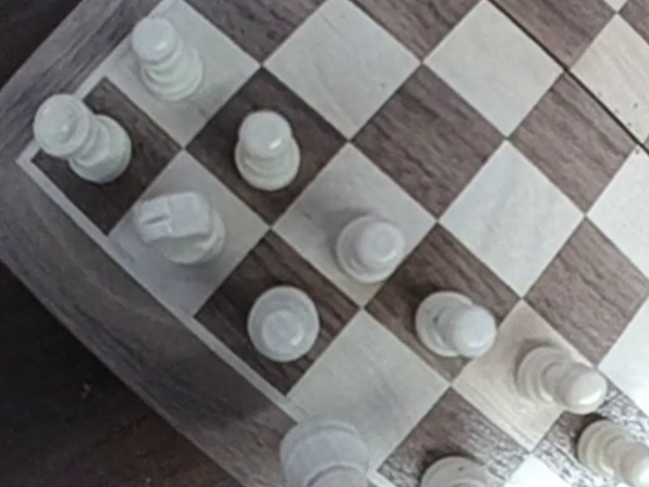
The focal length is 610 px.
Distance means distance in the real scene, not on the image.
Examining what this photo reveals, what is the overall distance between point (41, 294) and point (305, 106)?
85mm

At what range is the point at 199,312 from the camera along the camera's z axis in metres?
0.152

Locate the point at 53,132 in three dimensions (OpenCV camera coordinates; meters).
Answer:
(-0.058, -0.024, 0.122)

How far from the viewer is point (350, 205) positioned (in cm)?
15.5

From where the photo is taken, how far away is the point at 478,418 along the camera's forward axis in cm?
15.4

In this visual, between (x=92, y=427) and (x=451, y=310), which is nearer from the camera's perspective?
(x=451, y=310)

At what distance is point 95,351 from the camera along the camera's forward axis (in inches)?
5.91

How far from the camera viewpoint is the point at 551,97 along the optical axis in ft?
0.523

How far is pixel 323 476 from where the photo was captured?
4.36 inches

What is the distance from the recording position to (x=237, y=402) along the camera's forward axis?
151 mm

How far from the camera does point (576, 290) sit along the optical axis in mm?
157

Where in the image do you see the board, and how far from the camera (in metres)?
[103,267], 0.151 metres

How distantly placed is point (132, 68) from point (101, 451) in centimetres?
11.2

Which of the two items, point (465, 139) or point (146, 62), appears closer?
point (146, 62)

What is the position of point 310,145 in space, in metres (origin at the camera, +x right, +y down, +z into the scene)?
(-0.004, -0.025, 0.156)

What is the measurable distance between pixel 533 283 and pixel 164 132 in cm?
10.4

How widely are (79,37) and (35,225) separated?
0.171 feet
